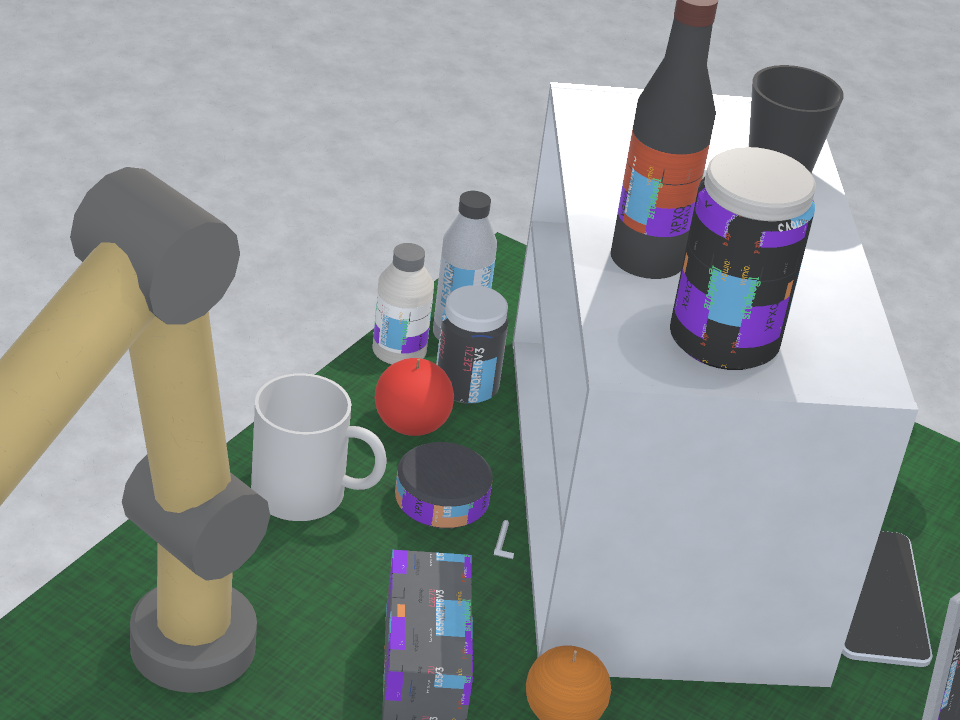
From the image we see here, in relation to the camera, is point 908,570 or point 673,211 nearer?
point 673,211

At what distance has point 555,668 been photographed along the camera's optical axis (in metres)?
1.50

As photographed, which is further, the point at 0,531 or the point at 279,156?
the point at 279,156

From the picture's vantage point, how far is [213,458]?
1396 mm

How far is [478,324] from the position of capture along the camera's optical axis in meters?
1.78

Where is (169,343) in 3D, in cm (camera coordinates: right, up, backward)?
(-21.0, 1.1, -130.1)

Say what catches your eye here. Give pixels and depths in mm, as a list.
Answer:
- cup [793, 111]: 1582 mm
- bottle [403, 306]: 1833 mm

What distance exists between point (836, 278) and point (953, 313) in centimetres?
225.3

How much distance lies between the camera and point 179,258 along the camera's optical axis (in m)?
1.24

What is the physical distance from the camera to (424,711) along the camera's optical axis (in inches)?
58.69

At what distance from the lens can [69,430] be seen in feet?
10.38

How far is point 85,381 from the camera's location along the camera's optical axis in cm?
121.9

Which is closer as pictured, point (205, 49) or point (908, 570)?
point (908, 570)

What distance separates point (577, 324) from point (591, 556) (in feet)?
0.91

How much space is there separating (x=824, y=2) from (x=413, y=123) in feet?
4.07

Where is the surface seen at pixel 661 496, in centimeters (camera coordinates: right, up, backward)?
(13.8, -10.4, -145.9)

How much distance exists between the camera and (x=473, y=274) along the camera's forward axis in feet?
6.09

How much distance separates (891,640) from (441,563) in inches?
15.57
